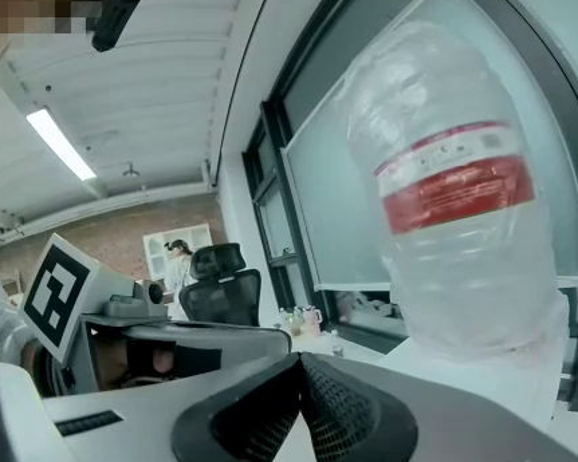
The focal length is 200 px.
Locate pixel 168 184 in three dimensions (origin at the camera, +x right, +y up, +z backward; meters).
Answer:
(-2.111, 0.855, -3.307)

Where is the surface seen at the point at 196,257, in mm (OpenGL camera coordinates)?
(-510, -139, -1061)

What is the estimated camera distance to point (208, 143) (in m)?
2.727

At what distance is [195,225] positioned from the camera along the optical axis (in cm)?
332.5

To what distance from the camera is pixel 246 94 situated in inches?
68.53

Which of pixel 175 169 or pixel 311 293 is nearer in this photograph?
pixel 311 293

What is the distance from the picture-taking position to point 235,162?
104.89 inches

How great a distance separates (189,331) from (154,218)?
3.732m

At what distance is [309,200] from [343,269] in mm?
608

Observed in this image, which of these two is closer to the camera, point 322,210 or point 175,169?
point 322,210

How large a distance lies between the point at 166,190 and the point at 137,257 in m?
1.174

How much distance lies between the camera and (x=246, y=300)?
1.215 metres

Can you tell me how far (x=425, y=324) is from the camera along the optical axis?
0.230m

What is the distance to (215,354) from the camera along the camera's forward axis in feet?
0.326

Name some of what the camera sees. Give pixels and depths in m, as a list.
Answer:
- bottle (457,214): 0.181 m

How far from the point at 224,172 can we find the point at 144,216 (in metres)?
1.665

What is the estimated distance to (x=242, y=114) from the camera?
6.567 feet
